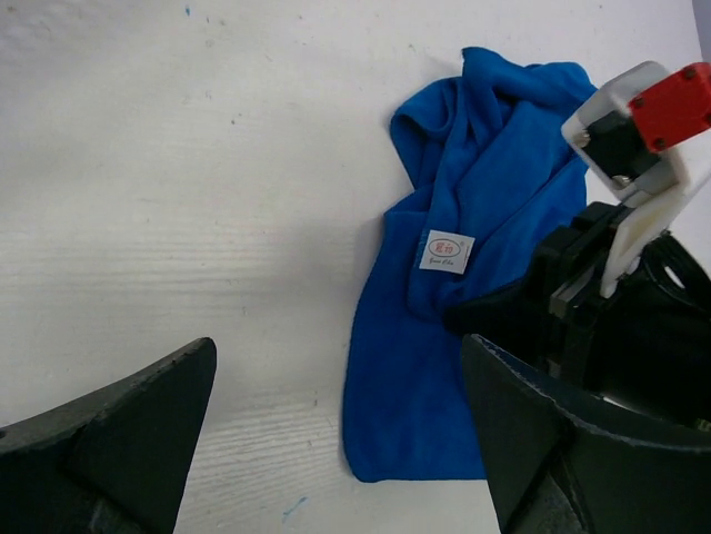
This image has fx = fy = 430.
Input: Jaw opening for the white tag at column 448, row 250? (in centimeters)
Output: Approximately 2.4 cm.
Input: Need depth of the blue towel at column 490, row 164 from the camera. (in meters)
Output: Approximately 0.297 m.
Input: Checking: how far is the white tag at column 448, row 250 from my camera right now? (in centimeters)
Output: Approximately 27.5 cm.
